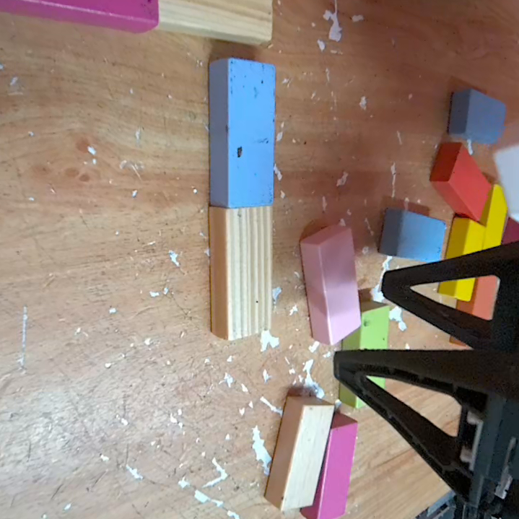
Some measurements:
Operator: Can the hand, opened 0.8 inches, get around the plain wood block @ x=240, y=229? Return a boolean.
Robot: false
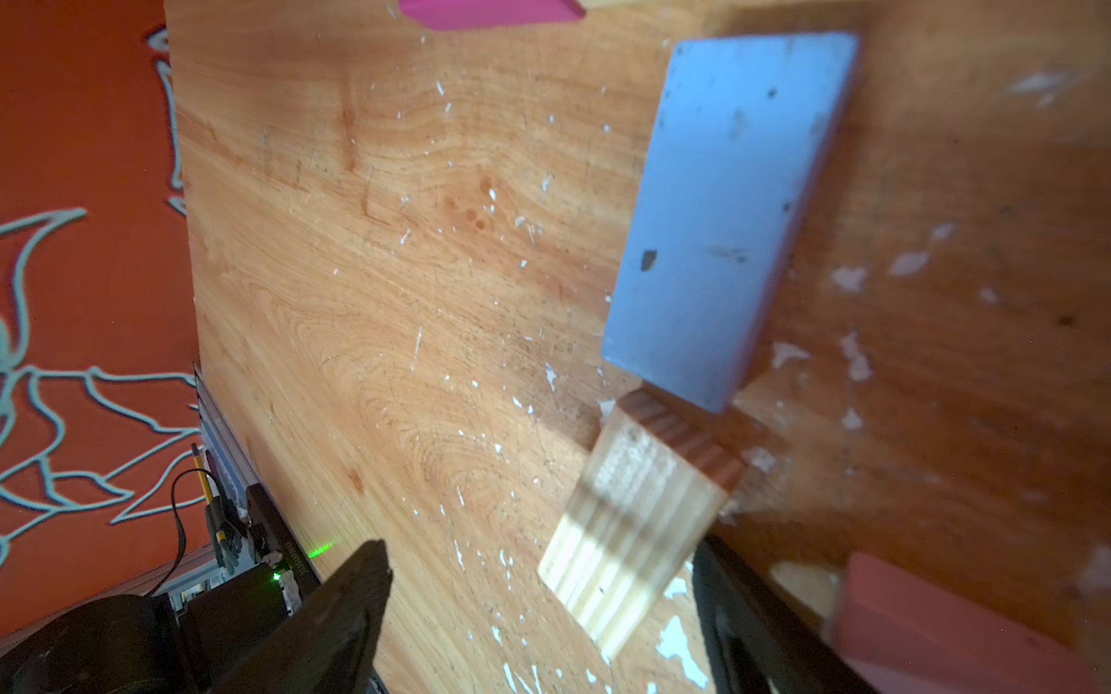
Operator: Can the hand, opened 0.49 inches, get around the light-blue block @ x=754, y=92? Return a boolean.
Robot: false
